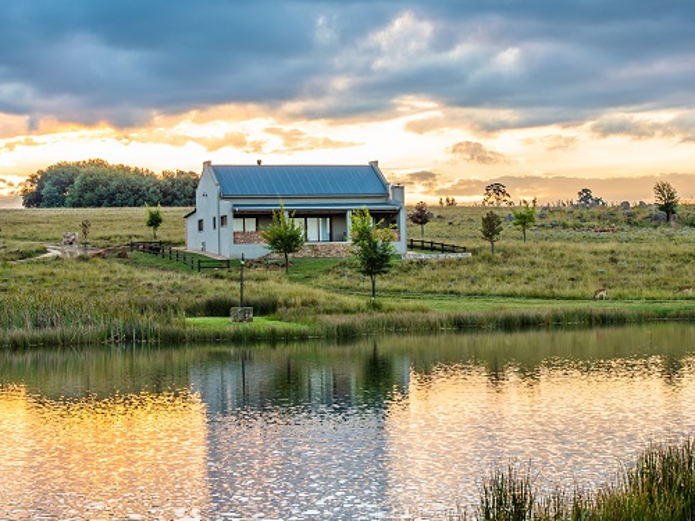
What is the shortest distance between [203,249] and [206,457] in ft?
179

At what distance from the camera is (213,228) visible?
233 ft

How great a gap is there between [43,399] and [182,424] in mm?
5592

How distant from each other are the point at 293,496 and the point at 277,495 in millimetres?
282

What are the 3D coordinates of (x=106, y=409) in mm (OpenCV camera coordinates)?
(-5691, 3511, 24907)

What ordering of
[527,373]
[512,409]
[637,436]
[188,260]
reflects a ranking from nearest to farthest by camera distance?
[637,436] → [512,409] → [527,373] → [188,260]

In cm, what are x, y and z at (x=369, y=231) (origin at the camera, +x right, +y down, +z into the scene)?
(105, -144, 5267)

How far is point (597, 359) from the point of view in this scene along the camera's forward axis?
34.1 metres

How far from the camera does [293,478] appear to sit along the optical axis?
57.0ft

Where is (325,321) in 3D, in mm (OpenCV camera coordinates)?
(-880, 2460, 42842)

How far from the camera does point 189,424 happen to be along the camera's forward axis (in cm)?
2291

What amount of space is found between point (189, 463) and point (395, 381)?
1124 centimetres

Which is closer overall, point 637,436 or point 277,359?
point 637,436

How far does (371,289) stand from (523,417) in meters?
32.2

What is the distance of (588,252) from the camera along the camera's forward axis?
234ft

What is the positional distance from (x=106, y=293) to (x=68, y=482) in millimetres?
33364

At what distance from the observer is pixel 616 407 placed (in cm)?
2425

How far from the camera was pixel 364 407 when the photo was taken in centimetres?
2462

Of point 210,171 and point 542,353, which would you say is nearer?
point 542,353

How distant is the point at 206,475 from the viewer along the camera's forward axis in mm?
17896

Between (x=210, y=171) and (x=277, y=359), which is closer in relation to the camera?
(x=277, y=359)

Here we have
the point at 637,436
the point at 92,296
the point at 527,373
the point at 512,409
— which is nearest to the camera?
the point at 637,436

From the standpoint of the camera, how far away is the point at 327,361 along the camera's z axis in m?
34.4
